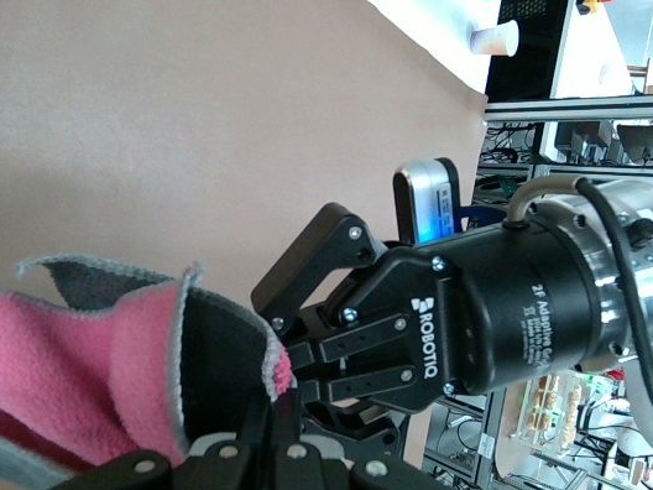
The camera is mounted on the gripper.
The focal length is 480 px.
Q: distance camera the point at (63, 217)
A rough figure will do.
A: Roughly 48cm.
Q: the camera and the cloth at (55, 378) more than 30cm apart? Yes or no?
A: no
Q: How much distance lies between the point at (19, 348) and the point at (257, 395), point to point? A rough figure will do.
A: Somewhere around 8cm.
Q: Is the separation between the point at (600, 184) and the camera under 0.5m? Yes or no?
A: yes
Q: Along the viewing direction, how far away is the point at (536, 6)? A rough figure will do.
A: 173cm or so.
